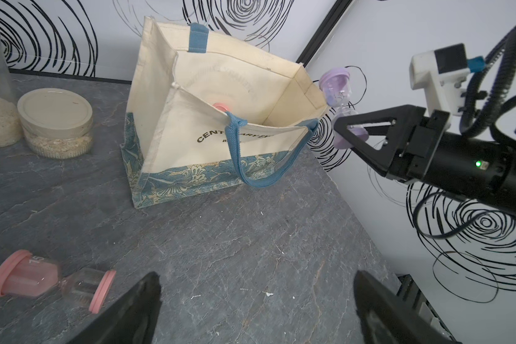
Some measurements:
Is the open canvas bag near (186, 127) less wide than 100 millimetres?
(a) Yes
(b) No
(b) No
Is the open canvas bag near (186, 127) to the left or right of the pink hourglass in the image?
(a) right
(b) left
(a) right
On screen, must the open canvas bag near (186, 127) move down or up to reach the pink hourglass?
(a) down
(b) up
(a) down
